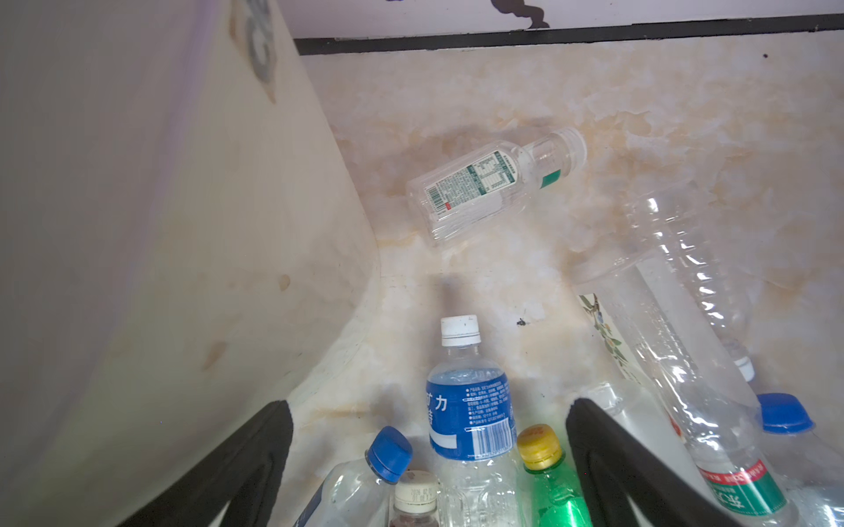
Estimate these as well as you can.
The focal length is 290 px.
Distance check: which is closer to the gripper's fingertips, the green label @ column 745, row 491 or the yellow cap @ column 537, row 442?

yellow cap

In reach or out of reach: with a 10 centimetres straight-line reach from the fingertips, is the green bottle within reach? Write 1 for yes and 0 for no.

0

